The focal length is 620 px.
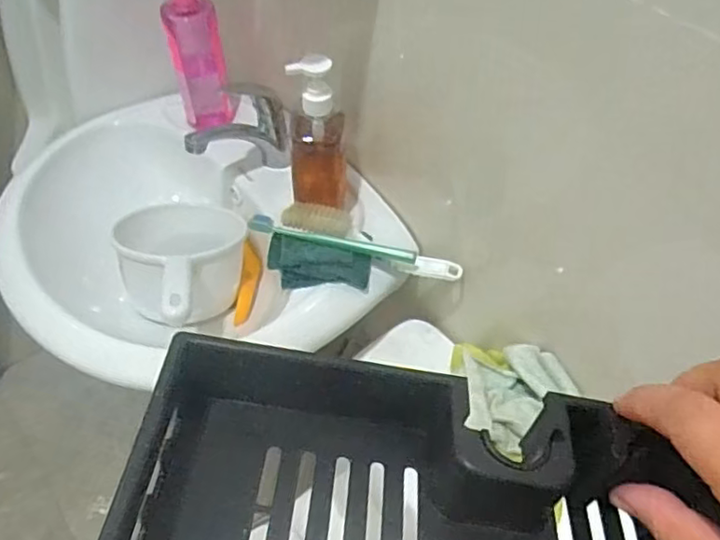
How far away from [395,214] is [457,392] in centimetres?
50.7

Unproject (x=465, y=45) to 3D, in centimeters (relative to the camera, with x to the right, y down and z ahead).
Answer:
(11.9, -25.3, 69.1)

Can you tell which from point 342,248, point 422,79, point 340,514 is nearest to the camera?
point 340,514

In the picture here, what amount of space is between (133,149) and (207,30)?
189mm

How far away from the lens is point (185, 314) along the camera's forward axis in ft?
1.908

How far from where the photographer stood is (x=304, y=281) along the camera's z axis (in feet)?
2.142

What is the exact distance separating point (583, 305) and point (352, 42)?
0.431 meters

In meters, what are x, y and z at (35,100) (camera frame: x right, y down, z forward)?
(-0.587, -0.308, 1.114)

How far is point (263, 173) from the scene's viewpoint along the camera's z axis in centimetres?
77.3

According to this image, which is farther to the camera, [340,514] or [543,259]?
[543,259]

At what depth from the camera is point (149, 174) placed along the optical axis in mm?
839

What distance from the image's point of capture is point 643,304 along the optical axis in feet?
2.185

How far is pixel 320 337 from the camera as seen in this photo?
63.6cm

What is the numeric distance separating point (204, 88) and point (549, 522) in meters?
0.695

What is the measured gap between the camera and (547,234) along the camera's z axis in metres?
0.703

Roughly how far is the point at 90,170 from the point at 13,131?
0.529 m

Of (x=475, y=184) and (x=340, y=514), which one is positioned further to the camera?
(x=475, y=184)

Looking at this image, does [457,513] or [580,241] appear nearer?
[457,513]

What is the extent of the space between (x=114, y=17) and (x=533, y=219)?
594 mm

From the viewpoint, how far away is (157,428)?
22.7cm

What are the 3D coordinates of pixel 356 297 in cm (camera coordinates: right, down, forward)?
(-0.4, 3.0, 66.3)

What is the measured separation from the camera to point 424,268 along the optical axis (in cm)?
67.7

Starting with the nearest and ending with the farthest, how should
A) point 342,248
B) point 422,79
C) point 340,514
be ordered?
point 340,514 < point 342,248 < point 422,79
